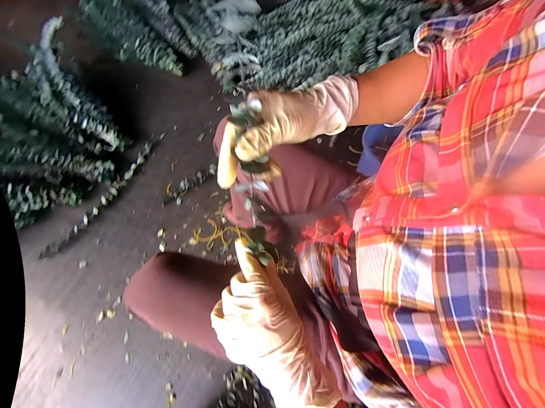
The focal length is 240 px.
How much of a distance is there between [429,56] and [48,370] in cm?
110.1

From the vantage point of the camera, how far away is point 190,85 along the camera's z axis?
103.9 centimetres

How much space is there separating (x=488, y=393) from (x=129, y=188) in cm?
97.6

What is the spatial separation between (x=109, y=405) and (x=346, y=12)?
1509 millimetres

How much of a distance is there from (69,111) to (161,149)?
1.122 ft

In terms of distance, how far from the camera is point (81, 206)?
815 mm

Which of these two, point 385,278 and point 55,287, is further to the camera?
point 55,287

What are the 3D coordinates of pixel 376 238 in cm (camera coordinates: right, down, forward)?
(8.9, 2.9, 20.1)

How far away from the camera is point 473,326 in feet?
0.397

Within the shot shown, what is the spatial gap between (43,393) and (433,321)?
0.974m

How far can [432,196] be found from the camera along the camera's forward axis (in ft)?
0.571

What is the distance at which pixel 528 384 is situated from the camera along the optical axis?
0.333 ft

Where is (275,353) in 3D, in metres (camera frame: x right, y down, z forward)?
(0.003, 0.142, 0.224)

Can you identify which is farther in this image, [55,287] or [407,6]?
[407,6]

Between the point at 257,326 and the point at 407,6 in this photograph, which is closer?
the point at 257,326

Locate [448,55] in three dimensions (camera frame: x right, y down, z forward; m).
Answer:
(0.207, -0.174, 0.276)

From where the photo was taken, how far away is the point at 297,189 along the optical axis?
0.422m

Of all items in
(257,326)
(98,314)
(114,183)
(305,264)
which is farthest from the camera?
(114,183)

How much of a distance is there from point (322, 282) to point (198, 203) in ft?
2.005

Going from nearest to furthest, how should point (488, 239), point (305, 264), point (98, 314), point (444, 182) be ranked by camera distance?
point (488, 239), point (444, 182), point (305, 264), point (98, 314)

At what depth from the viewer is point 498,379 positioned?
0.111m

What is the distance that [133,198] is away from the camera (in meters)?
0.828

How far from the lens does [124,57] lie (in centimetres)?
105.8
